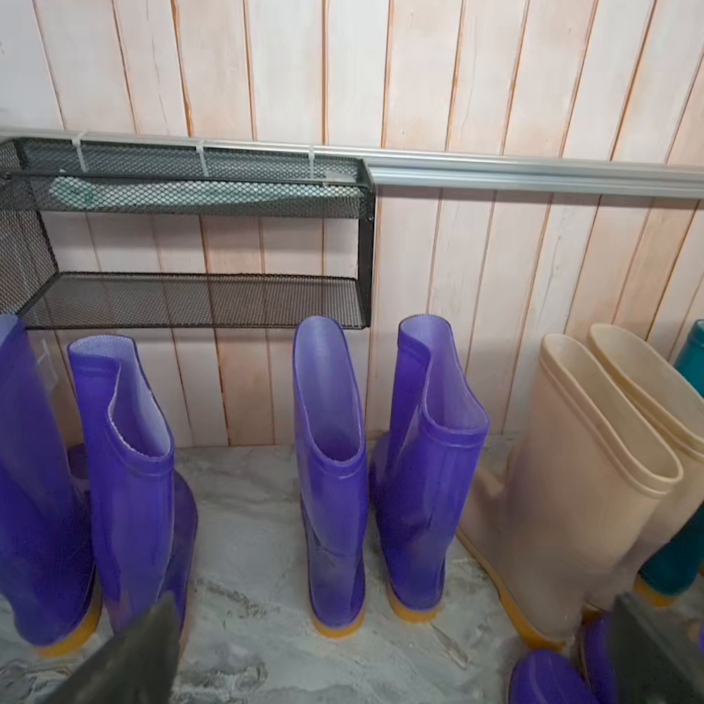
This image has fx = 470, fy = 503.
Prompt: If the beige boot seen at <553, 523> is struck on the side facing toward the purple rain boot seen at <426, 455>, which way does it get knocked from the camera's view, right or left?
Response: right

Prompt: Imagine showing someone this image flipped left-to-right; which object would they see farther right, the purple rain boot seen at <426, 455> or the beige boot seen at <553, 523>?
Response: the purple rain boot

